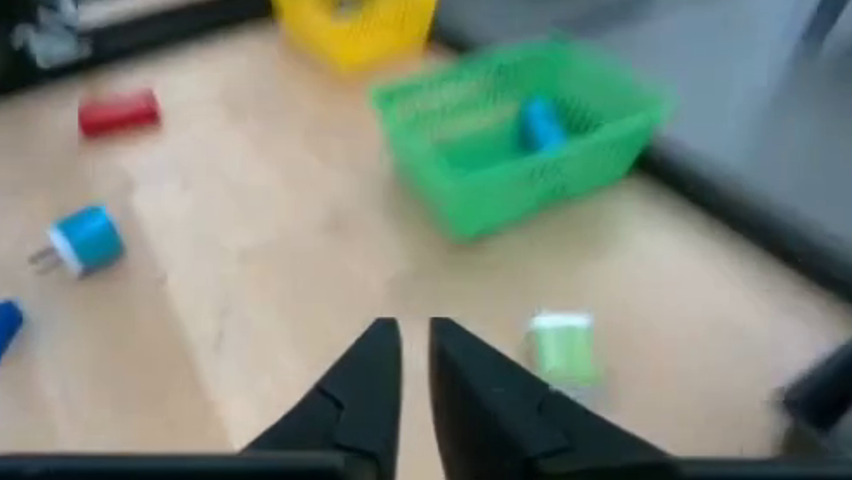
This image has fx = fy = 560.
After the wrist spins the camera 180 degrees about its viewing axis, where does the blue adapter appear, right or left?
right
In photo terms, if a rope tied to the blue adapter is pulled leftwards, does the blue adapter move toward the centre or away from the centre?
away from the centre
